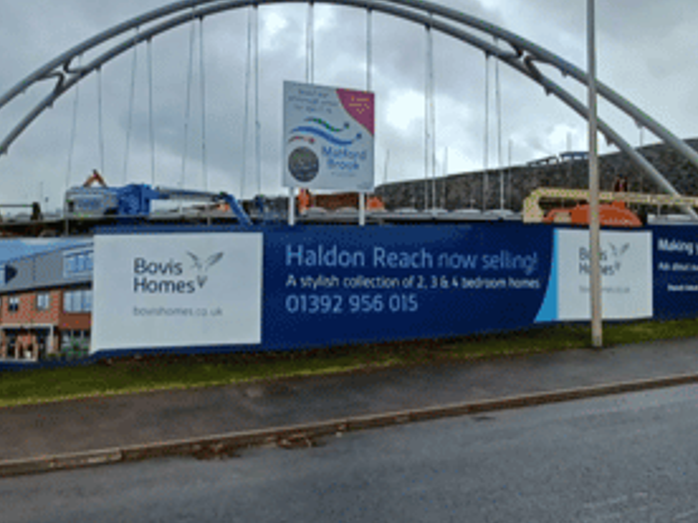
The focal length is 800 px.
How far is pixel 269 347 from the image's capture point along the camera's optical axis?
1428cm

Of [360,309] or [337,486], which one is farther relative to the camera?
[360,309]

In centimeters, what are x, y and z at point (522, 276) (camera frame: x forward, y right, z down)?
(1720, 340, 30)

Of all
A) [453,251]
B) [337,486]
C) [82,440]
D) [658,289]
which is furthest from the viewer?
[658,289]

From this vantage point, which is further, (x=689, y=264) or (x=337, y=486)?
(x=689, y=264)

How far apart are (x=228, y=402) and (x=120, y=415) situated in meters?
1.56

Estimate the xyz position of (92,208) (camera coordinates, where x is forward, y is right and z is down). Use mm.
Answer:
(30865, -10356, -2092)

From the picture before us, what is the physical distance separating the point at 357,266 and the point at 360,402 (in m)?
4.13

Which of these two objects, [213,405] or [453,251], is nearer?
[213,405]

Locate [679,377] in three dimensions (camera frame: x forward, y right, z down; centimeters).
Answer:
(1339, 496, 178)

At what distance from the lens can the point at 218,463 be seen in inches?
338

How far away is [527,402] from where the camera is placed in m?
11.7

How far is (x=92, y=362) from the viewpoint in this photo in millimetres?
13358

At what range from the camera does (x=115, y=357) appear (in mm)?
13402

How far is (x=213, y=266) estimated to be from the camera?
13.7 m

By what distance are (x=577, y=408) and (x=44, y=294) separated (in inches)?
336

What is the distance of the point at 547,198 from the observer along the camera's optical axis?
36067mm

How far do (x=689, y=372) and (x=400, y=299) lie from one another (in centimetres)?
486

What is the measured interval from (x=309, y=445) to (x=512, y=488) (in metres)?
2.79

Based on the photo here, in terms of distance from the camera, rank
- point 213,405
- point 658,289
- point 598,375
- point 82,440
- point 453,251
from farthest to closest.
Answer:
point 658,289 > point 453,251 > point 598,375 > point 213,405 > point 82,440

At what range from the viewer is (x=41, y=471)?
8509mm

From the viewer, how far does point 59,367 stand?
13325mm

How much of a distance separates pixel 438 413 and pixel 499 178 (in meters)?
55.7
